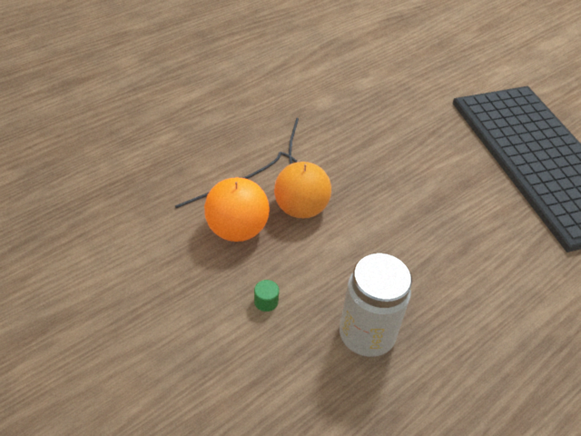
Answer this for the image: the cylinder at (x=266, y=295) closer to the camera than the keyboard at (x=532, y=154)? Yes
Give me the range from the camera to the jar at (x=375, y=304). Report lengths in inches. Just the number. 23.5
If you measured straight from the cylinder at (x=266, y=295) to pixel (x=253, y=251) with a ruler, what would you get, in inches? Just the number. 3.4
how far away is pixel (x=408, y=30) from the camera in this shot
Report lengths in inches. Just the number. 43.4
